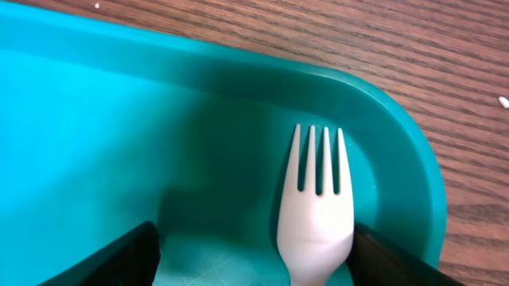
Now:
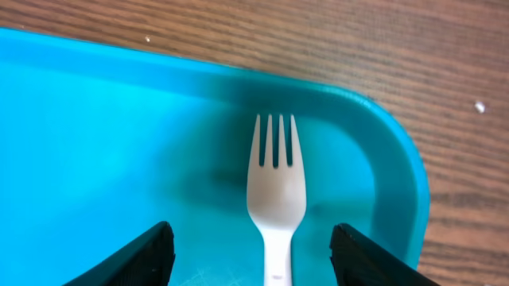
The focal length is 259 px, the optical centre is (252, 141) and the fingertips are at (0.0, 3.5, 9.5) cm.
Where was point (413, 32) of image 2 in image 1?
[430, 6]
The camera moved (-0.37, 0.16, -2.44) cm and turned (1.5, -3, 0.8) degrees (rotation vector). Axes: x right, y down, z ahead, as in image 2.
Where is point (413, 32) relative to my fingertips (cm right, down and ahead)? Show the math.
Same point in image 1: (430, 6)
Lens distortion: small
With the camera's turn undone = (430, 6) rotated by (-1.5, 3, -0.8) degrees = (446, 7)
Disparity in x = 446 - 413 = 33 px
Pixels from centre = 446 - 252 = 194 px
Depth = (focal length * move right - pixels from centre * move ahead) / disparity = (259 * (-0.37) - 194 * (-2.44)) / 33 = (-95.83 - (-473.36)) / 33 = 377.53 / 33 = 11.4 cm
Right of the camera ≈ 7.2 cm
Down from the camera ≈ -4.9 cm
Offset = (right, down, depth) - fingertips = (7.2, -4.9, 11.4) - (0.0, 3.5, 9.5) = (7.2, -8.4, 1.9) cm
Between the fingers? no
